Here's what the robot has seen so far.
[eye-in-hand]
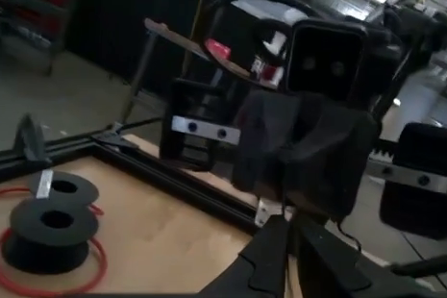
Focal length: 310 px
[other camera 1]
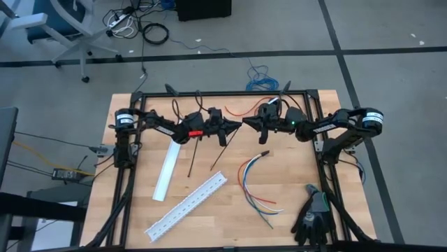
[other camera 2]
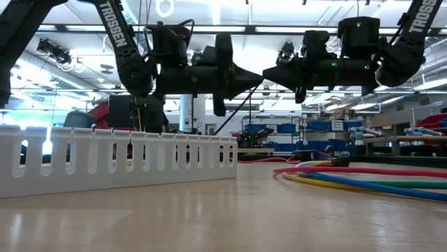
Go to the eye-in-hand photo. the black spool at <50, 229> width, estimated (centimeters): 6.7
